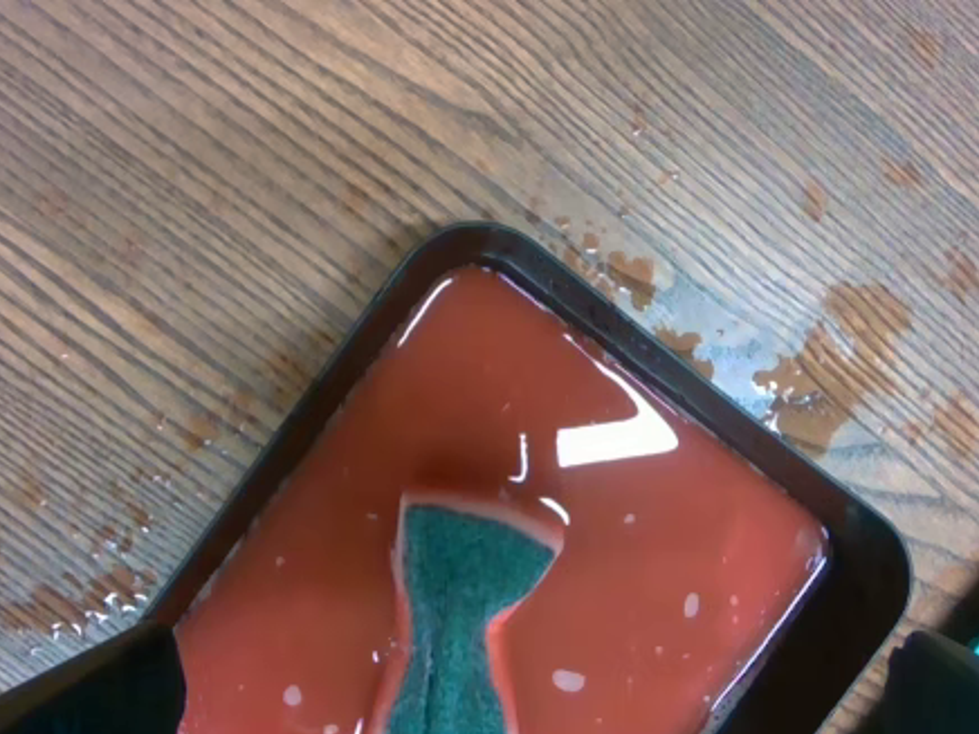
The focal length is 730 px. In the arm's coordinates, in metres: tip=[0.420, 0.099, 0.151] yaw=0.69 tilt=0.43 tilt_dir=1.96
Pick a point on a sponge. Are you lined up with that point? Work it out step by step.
Sponge: at (477, 551)
Where the gripper would land: (473, 482)
Error right in the image ~ -0.001 m
Error up in the image ~ -0.016 m
Image right, in the arm's axes = (cos(yaw), sin(yaw)) = (cos(0.69), sin(0.69)) = (0.771, 0.637)
Image up, in the arm's axes = (-sin(yaw), cos(yaw)) = (-0.637, 0.771)
Move = error right * image right + error up * image up = -0.001 * (0.771, 0.637) + (-0.016) * (-0.637, 0.771) = (0.009, -0.013) m
Target = tip + move = (0.420, 0.099) + (0.009, -0.013) = (0.429, 0.086) m
Distance to move = sqrt(0.009**2 + (-0.013)**2) = 0.016 m
Lined up (within 0.02 m)? 0.016 < 0.02, so yes
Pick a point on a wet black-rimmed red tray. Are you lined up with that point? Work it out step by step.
Wet black-rimmed red tray: at (820, 649)
Where the gripper would land: (473, 482)
Error right in the image ~ 0.120 m
Error up in the image ~ -0.057 m
Image right, in the arm's axes = (cos(yaw), sin(yaw)) = (cos(0.69), sin(0.69)) = (0.771, 0.637)
Image up, in the arm's axes = (-sin(yaw), cos(yaw)) = (-0.637, 0.771)
Move = error right * image right + error up * image up = 0.120 * (0.771, 0.637) + (-0.057) * (-0.637, 0.771) = (0.129, 0.032) m
Target = tip + move = (0.420, 0.099) + (0.129, 0.032) = (0.549, 0.131) m
Distance to move = sqrt(0.129**2 + 0.032**2) = 0.133 m
Lined up (within 0.02 m)? 0.133 >= 0.02, so no
